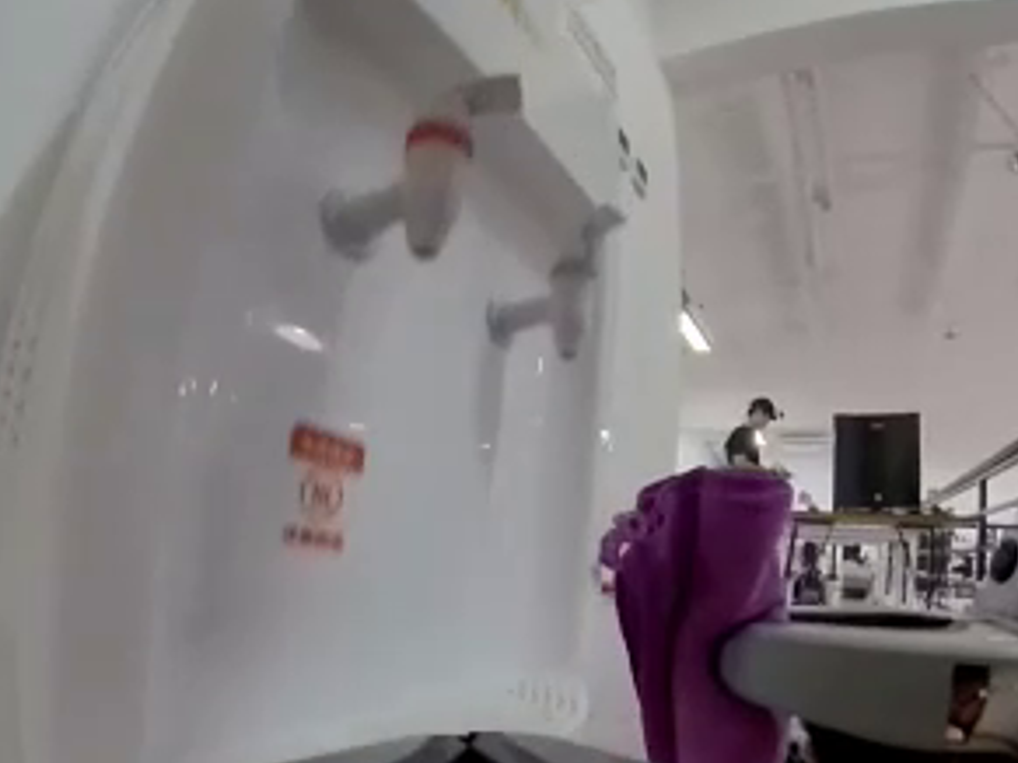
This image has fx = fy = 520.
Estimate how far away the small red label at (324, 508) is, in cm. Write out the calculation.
True size ≈ 4.8 cm
Opposite edges: (323, 554), (328, 428)
Size in the image = √((328 - 323)² + (554 - 428)²) = 126 px
Distance from the camera = focal length · true size / size in the image = 520 · 4.8 / 126 = 19.8 cm
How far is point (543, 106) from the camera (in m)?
0.254
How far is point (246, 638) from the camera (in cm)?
16.7
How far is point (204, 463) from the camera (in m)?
0.154
